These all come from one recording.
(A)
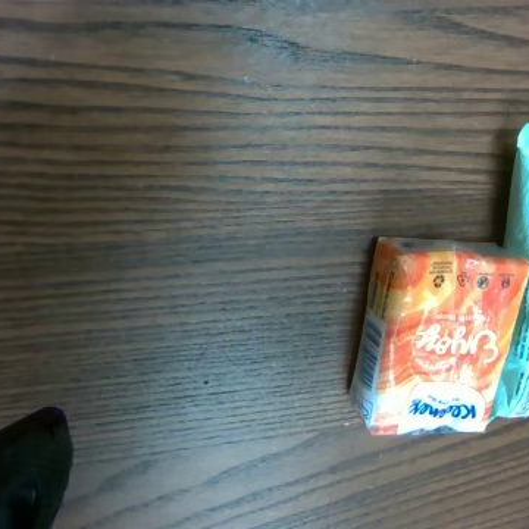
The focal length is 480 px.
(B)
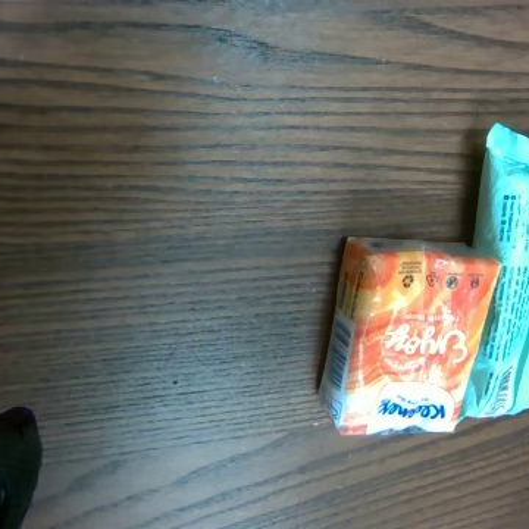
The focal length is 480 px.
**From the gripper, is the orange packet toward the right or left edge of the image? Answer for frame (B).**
right

